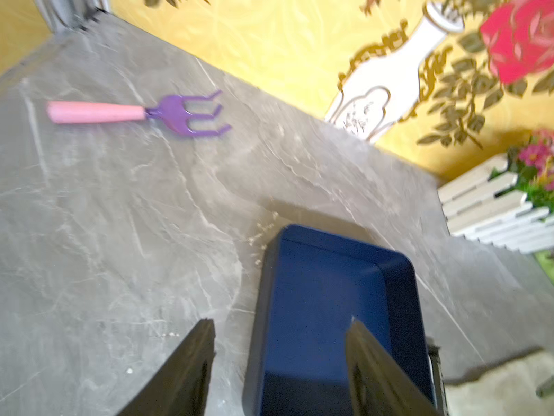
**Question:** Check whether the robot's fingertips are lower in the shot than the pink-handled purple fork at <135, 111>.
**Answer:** Yes.

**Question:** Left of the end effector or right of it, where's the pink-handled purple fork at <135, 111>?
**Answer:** With the gripper as reference, the pink-handled purple fork at <135, 111> sits to the left.

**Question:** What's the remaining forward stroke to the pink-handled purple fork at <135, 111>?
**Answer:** The fingertips would draw level with the pink-handled purple fork at <135, 111> after a forward move of 27.3 centimetres.

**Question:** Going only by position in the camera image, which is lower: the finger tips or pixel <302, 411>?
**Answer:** In the camera image, pixel <302, 411> appears lower than the finger tips.

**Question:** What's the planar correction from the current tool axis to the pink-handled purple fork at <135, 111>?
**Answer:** In the gripper's own frame, pointing the fingers straight at the pink-handled purple fork at <135, 111> calls for a shift of 19.0 centimetres left and 4.8 centimetres up.

